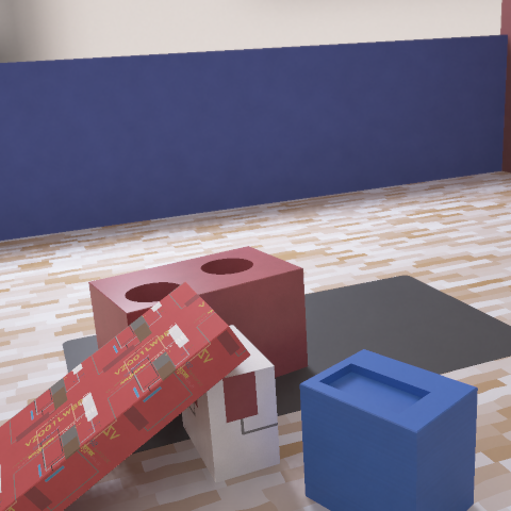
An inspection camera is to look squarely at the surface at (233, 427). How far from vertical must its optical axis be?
90 deg.
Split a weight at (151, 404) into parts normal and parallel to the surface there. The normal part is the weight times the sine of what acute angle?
0 deg.
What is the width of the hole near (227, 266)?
40mm.
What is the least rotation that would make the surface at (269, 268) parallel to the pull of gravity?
90 deg.
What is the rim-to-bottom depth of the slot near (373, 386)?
5mm.
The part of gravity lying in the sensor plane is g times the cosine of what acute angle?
17 deg.
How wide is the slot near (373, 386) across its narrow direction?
26mm.
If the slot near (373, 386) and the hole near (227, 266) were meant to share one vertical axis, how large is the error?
194mm.
